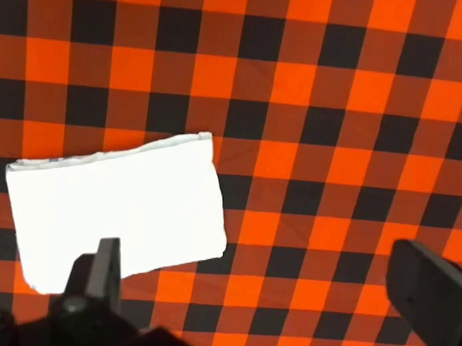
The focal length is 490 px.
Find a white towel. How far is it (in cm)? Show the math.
Position in the image: (137, 195)
Endpoints: (16, 230), (221, 197)
Size in the image = √((221 − 16)² + (230 − 197)²) = 208 px
Physical size ≈ 22.4 cm
Distance = focal length × physical size / size in the image = 490 × 22.4 / 208 = 52.8 cm
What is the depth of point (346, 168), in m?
0.526
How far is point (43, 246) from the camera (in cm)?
53.7
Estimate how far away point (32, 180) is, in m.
0.504
